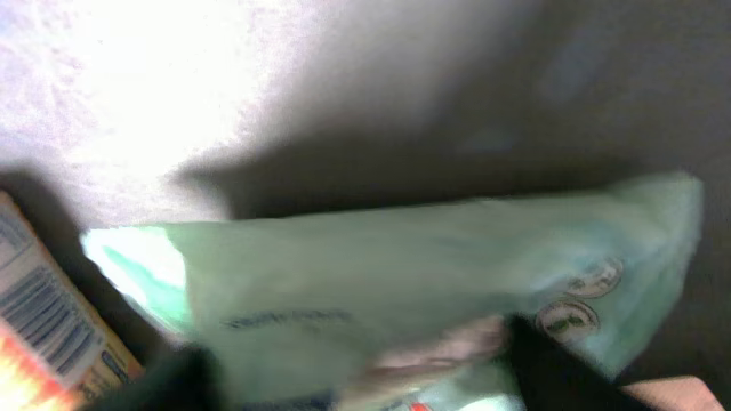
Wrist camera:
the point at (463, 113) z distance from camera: 3.1 inches
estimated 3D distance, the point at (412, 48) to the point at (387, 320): 2.1 inches
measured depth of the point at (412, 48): 2.8 inches
